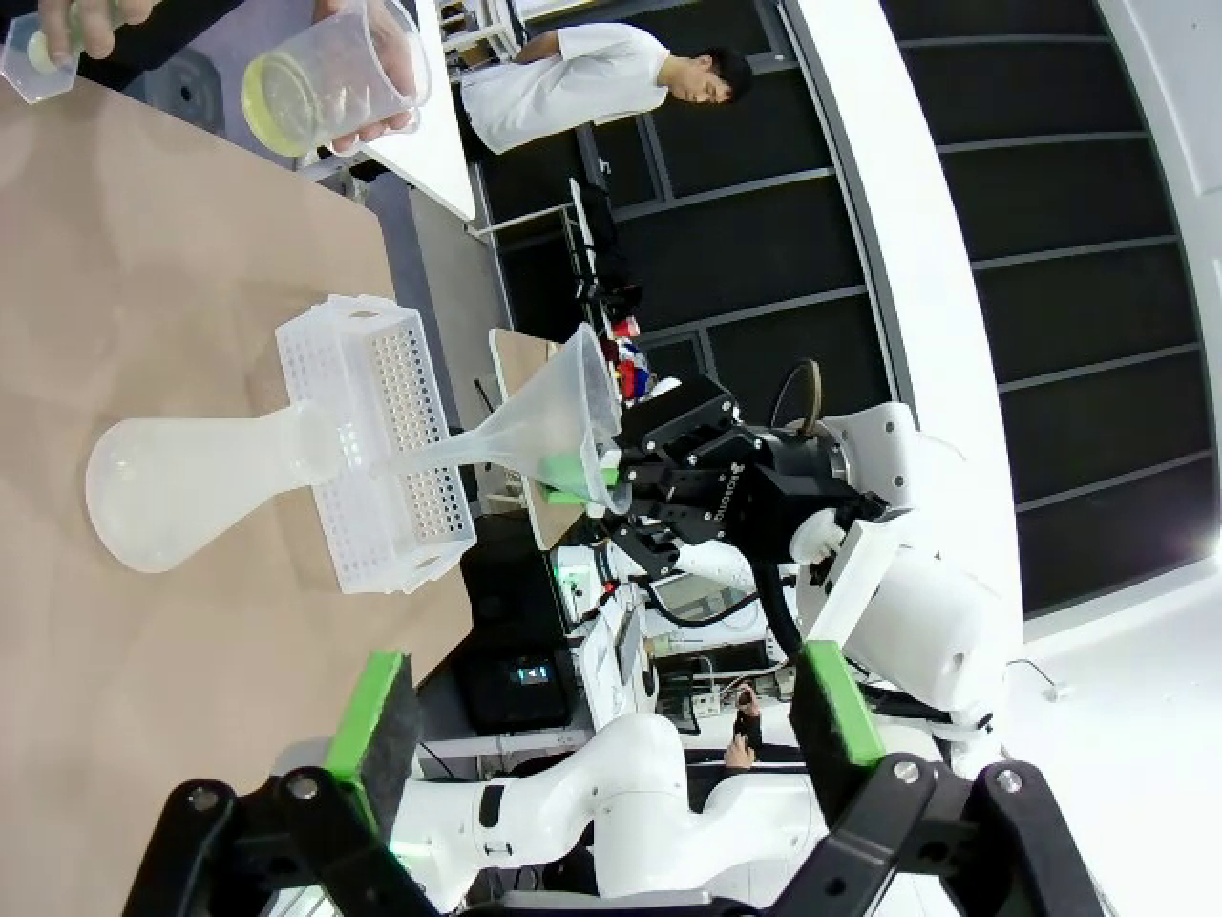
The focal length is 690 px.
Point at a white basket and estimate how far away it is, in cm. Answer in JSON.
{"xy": [375, 543], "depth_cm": 62.4}
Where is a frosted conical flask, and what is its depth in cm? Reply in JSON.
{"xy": [172, 482], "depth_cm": 37.8}
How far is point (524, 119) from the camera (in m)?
2.244
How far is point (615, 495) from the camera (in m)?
0.375
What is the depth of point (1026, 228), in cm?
379.7
